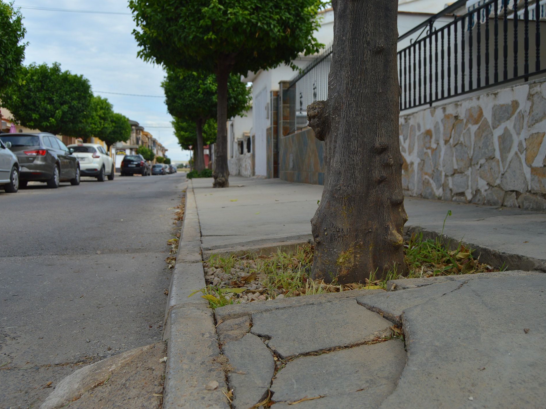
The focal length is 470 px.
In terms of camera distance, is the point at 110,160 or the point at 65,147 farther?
the point at 110,160

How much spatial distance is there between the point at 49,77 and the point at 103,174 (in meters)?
13.9

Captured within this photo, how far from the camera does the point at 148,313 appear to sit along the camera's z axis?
8.78 feet

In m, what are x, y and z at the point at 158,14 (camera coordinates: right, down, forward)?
(-2.33, -3.86, 9.63)

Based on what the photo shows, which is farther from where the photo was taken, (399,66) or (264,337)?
(399,66)

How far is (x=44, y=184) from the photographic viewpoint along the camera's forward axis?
15.4 metres

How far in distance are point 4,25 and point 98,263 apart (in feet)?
45.4

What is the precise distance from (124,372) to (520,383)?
1269 millimetres

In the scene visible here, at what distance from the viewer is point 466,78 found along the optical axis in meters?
7.42

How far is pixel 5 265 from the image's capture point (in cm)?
370

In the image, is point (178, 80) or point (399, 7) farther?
point (178, 80)

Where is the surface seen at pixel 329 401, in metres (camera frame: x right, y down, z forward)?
(0.16, 0.54, 1.31)

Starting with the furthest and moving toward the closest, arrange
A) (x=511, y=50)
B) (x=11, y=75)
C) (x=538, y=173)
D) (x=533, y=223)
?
(x=11, y=75)
(x=511, y=50)
(x=538, y=173)
(x=533, y=223)

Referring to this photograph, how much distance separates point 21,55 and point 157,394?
1620 cm

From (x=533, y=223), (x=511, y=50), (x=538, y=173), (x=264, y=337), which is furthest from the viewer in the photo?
(x=511, y=50)

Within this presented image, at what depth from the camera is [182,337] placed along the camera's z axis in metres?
1.77

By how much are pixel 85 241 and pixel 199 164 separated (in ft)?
77.4

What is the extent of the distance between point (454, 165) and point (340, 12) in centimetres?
361

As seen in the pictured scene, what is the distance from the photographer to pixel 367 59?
2.53m

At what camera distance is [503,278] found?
2.14 meters

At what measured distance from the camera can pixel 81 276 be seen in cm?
345

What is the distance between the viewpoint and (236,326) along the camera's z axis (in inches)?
74.5

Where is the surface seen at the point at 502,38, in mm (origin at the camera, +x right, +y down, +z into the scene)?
(3271, -2380, 6749)
